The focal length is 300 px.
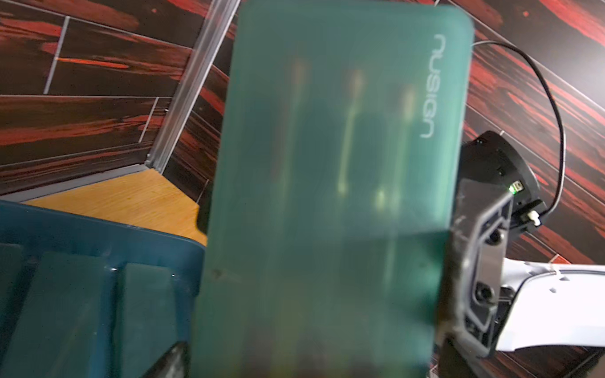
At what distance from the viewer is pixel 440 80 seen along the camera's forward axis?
3.18 inches

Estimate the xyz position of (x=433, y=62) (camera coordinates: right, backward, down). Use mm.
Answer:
(36, -81, -33)

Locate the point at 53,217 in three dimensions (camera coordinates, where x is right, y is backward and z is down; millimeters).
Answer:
(-307, -377, 33)

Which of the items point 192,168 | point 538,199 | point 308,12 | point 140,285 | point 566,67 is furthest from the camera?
point 192,168

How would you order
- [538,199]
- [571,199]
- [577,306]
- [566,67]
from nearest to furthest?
[538,199]
[577,306]
[566,67]
[571,199]

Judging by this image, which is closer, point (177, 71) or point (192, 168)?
point (177, 71)

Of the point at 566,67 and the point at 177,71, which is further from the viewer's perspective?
the point at 177,71

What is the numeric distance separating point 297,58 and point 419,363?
0.087m

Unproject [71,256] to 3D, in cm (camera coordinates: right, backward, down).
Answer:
(-30.1, -39.8, 8.2)

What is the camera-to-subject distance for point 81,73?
448 millimetres

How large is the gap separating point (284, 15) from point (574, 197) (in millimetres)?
705

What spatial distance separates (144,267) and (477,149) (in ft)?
1.454

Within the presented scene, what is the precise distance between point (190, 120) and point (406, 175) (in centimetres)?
68.8

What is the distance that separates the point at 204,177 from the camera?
71.9cm

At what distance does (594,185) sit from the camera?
1.779ft

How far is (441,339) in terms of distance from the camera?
89mm

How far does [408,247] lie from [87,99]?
1.871ft

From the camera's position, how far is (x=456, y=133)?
0.269ft

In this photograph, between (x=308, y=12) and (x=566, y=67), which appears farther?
(x=566, y=67)

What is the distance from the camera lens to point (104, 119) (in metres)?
0.543

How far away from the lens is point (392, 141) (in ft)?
0.271

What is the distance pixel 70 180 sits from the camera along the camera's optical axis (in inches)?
21.18

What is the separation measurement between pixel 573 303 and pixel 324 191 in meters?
0.292
